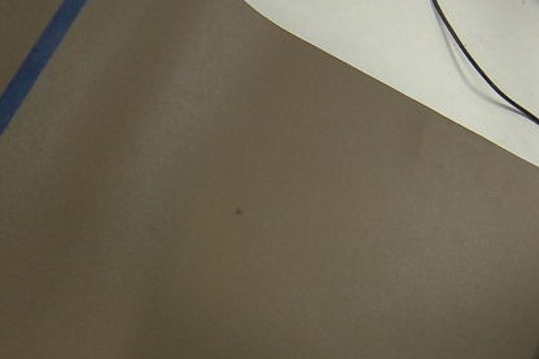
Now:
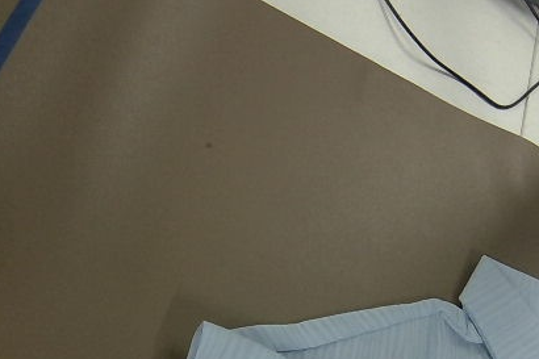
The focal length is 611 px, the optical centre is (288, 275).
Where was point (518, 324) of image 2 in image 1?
out of view
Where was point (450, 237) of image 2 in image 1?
[518, 319]
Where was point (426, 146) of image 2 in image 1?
[493, 210]
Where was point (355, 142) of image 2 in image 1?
[410, 207]
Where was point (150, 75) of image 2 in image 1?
[175, 132]
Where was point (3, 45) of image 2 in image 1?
[9, 100]
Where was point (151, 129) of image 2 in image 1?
[173, 195]
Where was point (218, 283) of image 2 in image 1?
out of view
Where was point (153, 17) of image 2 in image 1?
[181, 64]
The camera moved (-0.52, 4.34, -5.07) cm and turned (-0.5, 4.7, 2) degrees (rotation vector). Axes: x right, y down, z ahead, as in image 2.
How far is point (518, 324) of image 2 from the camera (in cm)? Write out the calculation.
In image 1: out of view, so can't triangulate
Estimated depth ≈ 39.9 cm
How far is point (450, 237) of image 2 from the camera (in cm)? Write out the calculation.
In image 1: (518, 319)
Lens distortion: small
Corrected for the turn = (518, 319) rotated by (0.5, -4.7, -2) degrees = (464, 306)
Disparity in y = 306 - 237 = 69 px
Pixels from centre = 306 - 275 = 31 px
Depth = (focal length · move down - pixels from centre · move ahead) / disparity = (611 · 4.34 - 31 · (-5.07)) / 69 = (2651.74 - (-157.17)) / 69 = 2808.91 / 69 = 40.7 cm
